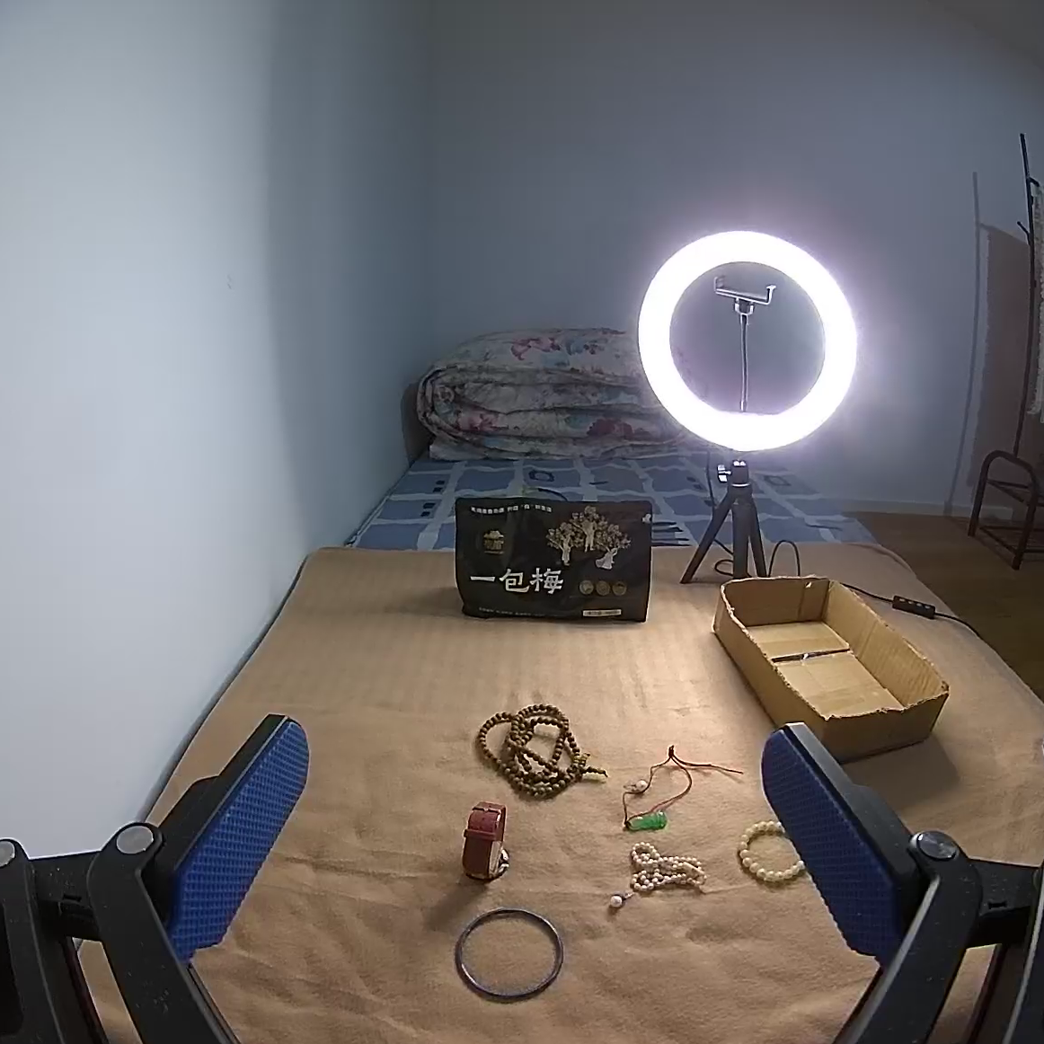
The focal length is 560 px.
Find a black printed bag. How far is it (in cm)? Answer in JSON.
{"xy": [555, 560], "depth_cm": 65.8}
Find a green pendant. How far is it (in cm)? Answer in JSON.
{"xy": [646, 822], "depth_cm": 39.6}
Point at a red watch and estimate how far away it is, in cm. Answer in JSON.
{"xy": [485, 841], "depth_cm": 33.8}
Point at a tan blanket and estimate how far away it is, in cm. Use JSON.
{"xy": [367, 684], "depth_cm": 55.7}
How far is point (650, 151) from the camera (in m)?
1.40
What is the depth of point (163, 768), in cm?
42.5
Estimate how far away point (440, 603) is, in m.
0.71
